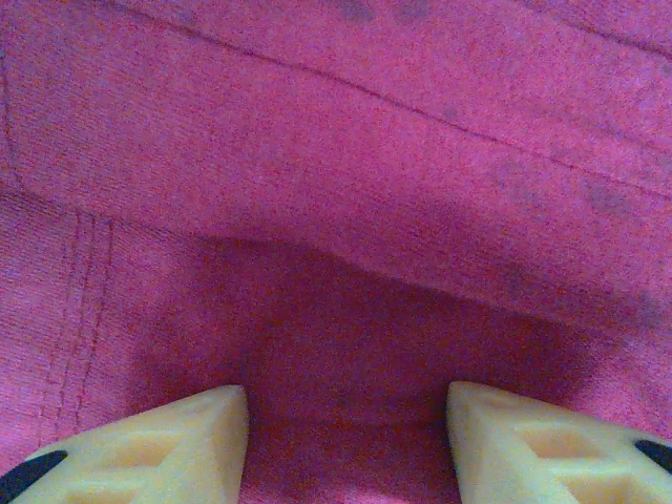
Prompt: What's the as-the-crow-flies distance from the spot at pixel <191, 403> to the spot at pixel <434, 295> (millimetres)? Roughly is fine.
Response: 54 millimetres

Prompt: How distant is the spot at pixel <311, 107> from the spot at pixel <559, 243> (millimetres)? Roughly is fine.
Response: 54 millimetres

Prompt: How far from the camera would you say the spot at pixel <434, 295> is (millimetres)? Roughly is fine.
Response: 86 millimetres

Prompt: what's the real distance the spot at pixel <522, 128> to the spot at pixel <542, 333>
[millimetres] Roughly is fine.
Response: 44 millimetres

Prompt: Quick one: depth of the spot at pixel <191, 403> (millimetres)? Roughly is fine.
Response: 80 millimetres

